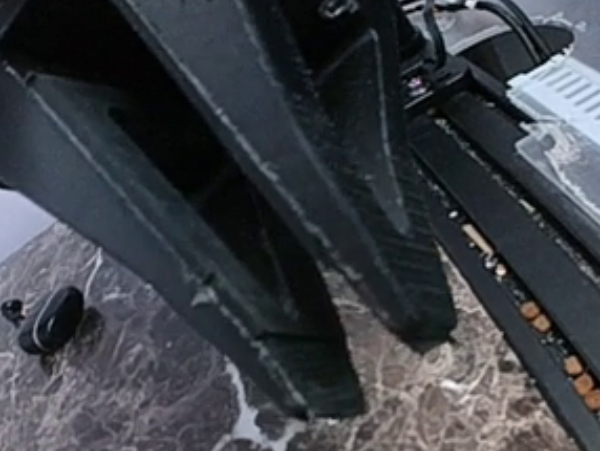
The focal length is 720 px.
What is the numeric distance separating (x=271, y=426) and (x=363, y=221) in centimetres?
21.5

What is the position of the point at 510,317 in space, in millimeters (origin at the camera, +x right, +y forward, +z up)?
(81, 268, -34)

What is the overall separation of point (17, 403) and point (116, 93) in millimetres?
367

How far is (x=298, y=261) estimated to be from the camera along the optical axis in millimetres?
123

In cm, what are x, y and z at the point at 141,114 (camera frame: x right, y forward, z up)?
(-2.8, 12.6, 2.0)

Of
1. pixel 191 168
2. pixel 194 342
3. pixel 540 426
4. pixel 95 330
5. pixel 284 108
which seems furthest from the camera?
pixel 95 330

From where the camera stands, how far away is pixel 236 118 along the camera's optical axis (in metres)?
0.096

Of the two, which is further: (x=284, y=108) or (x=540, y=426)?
(x=540, y=426)

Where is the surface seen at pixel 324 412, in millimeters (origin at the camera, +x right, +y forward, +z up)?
(3, 102, -27)

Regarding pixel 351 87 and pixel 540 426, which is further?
pixel 540 426

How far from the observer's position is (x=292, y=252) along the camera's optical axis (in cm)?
12.4

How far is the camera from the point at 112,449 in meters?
0.338

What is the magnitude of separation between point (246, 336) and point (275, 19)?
45mm

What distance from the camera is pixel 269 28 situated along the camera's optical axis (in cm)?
9.8

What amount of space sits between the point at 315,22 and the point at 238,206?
3.7 centimetres

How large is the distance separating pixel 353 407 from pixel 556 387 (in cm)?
15.0

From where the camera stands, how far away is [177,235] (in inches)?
4.07

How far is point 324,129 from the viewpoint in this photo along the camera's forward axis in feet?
0.326

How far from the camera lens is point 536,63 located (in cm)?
41.5

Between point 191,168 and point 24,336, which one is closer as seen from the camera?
point 191,168

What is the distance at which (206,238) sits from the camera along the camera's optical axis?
109mm

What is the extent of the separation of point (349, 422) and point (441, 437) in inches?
1.66

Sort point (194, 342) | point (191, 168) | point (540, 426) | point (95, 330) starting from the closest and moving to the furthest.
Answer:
point (191, 168), point (540, 426), point (194, 342), point (95, 330)
